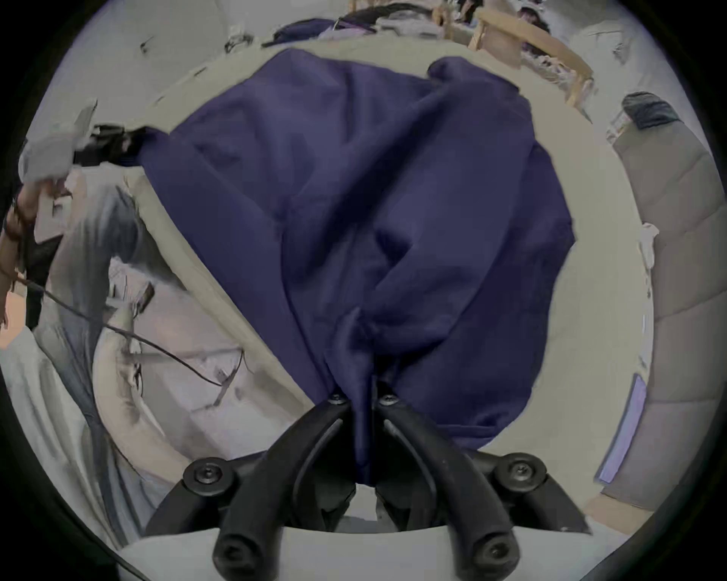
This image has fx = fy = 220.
Prompt: What's the depth of the point at (275, 302) in this frame? Give it in centimeters.
Response: 13.9 centimetres

Prompt: What's the z-distance of the point at (383, 238) from the camera? Give it in centimeters.
Response: 13.7 centimetres

Prompt: How far away from the viewer does the point at (450, 309) sit? Give it in centimeters.
Response: 13.4 centimetres

Prompt: Along the viewing direction, how far away is the point at (499, 401)? Give it in centimeters.
Response: 13.3 centimetres

Prompt: Please estimate how far the point at (275, 302) lies from the point at (499, 170). Give it in centimeters.
Response: 20.2 centimetres

